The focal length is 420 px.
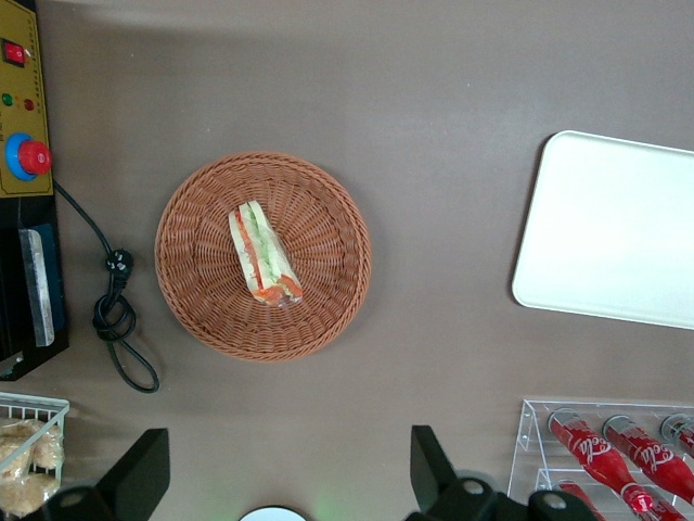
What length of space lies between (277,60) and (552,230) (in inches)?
18.48

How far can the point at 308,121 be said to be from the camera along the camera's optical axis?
1.941ft

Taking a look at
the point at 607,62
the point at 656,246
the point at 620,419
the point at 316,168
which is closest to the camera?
the point at 316,168

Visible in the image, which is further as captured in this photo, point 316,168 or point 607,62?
point 607,62

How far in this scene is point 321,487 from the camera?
707 millimetres

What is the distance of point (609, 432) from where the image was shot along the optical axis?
2.252ft

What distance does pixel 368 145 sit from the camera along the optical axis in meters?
0.60

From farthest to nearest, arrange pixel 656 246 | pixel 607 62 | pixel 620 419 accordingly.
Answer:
pixel 620 419
pixel 656 246
pixel 607 62

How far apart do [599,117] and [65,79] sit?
2.463 ft

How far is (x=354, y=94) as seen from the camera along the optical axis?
1.927ft

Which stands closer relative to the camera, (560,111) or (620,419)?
(560,111)

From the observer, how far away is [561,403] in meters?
0.69

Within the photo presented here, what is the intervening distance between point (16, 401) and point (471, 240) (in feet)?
2.45

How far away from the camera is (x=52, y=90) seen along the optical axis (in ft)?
1.88

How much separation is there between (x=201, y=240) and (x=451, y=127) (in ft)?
1.29

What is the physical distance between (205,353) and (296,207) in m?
0.27

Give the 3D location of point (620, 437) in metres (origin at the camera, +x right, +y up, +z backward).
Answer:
(0.430, -0.273, -0.663)

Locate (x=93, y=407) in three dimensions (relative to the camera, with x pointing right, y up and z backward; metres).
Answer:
(-0.408, -0.225, -0.665)

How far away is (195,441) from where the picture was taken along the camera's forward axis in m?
0.68

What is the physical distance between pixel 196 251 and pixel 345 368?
28.8 centimetres

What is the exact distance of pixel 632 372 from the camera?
0.69 metres

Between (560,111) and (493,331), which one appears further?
(493,331)

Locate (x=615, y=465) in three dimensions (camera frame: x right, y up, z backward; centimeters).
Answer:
(37.2, -27.9, -58.6)
